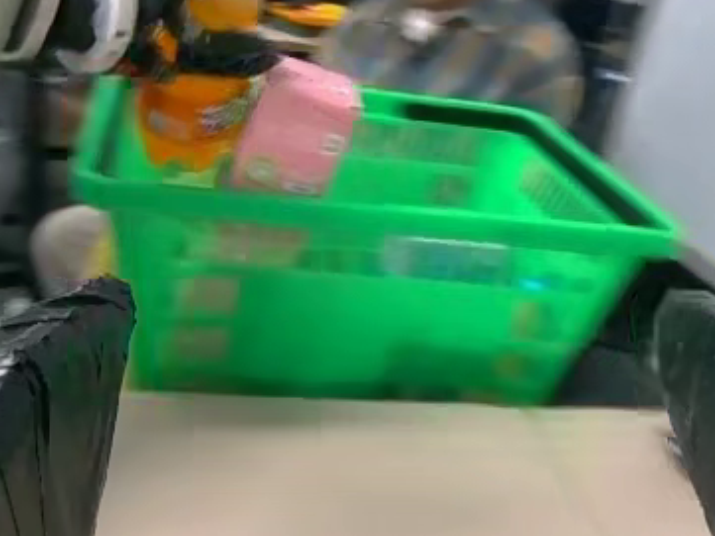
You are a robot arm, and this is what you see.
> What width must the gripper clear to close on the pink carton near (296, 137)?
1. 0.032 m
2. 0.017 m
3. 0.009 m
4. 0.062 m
4. 0.062 m
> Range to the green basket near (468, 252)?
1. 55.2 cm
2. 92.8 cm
1. 55.2 cm
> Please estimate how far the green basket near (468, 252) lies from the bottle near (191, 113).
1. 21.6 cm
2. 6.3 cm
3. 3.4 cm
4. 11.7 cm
1. 21.6 cm
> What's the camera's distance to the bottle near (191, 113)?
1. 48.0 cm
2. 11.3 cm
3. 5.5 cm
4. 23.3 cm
1. 48.0 cm
